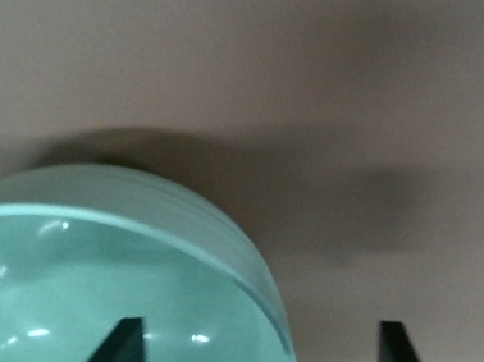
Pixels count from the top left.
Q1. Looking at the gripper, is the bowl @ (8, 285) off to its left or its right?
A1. Left.

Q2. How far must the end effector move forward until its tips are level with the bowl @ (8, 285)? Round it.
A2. 3 cm.

